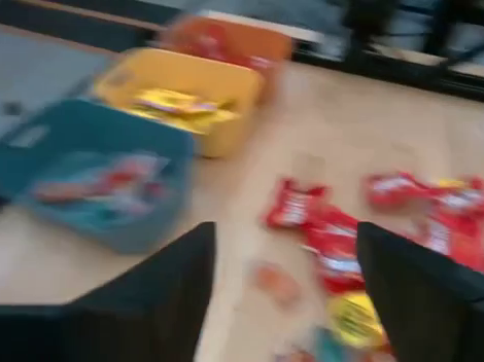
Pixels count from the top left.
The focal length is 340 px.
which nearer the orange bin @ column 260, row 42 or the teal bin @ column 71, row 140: teal bin
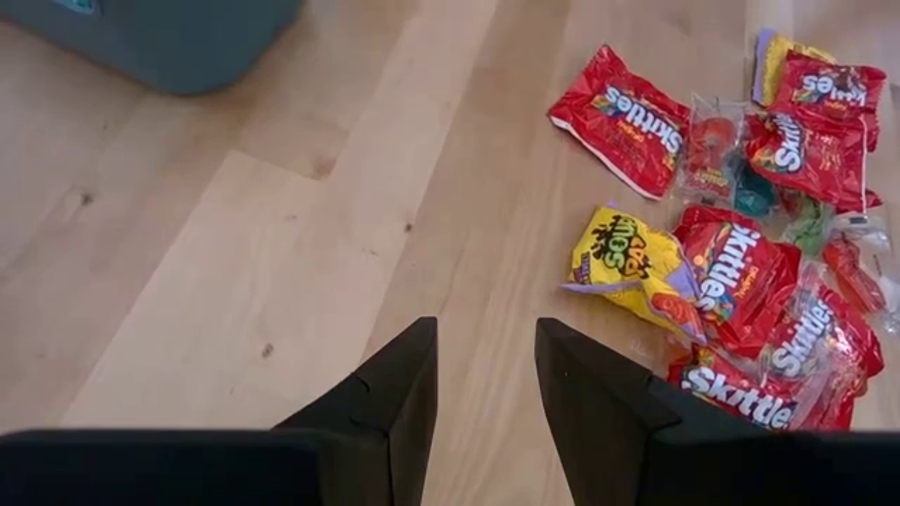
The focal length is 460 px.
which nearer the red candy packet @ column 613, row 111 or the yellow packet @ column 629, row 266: yellow packet
